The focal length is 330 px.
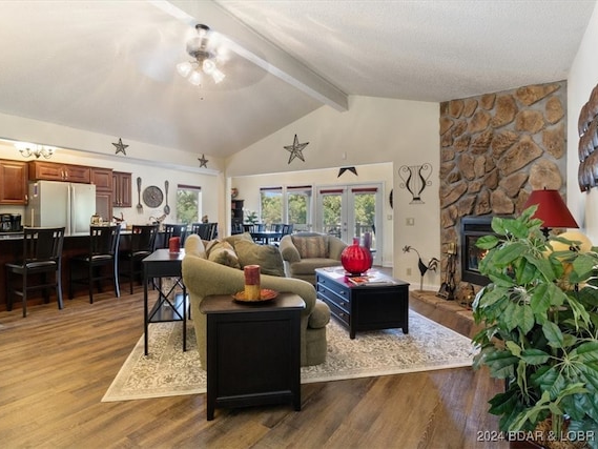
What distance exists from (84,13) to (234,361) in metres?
3.50

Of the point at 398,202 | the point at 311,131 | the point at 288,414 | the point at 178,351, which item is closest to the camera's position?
the point at 288,414

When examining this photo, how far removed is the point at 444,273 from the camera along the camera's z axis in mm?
4983

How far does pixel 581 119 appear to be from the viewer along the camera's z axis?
8.42 feet

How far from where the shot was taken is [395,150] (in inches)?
218

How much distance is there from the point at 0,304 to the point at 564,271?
5.60 meters

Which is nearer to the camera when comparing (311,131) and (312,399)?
(312,399)

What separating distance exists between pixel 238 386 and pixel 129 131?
531 centimetres

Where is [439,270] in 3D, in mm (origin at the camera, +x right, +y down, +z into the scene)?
(2153, 707, 5167)

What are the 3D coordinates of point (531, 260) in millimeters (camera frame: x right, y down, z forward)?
(879, 135, 1287)

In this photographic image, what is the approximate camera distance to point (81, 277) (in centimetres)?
491

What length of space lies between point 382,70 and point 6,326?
5175mm

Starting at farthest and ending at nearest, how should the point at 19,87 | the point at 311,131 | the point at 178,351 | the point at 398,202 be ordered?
the point at 311,131 > the point at 398,202 > the point at 19,87 > the point at 178,351

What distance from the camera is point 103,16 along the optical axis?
324cm

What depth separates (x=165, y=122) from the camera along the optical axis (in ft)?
18.9

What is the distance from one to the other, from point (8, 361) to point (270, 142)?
5.56 m

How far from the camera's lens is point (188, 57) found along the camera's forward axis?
4.14m

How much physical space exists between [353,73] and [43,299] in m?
5.16

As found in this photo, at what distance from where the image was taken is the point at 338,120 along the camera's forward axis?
20.1ft

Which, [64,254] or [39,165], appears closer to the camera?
[64,254]

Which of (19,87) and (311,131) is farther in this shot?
(311,131)

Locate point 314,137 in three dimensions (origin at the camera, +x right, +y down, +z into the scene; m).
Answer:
(0.30, -1.69, 6.50)

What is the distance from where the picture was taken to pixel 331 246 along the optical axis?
5530 millimetres
